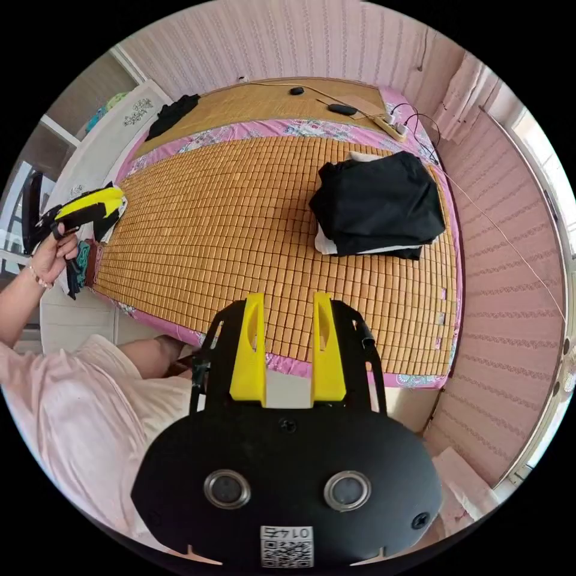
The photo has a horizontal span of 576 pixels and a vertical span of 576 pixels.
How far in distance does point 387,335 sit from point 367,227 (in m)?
0.28

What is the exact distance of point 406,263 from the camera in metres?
0.41

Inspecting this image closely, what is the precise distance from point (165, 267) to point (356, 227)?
610 mm

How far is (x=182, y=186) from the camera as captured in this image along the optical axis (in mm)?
535

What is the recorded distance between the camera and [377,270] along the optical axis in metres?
0.42

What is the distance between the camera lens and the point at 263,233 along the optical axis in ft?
1.53

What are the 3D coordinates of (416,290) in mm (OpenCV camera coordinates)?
(359, -10, 394)

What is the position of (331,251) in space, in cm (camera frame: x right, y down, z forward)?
(10.7, -10.8, 40.5)

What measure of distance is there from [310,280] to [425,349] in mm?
394

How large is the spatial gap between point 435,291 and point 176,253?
850 millimetres

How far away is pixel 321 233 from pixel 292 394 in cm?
86.6

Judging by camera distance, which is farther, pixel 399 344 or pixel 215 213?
pixel 215 213

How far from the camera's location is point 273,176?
0.48m

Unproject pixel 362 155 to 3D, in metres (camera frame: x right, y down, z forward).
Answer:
(0.197, -0.369, 0.331)

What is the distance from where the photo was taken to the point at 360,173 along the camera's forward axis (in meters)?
0.27

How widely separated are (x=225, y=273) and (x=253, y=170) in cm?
38.5

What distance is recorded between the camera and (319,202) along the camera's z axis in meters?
0.33

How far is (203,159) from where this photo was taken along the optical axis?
0.54 meters

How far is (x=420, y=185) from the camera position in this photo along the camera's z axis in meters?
0.24

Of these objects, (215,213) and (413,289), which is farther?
(215,213)

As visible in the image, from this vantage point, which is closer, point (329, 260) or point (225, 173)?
point (329, 260)
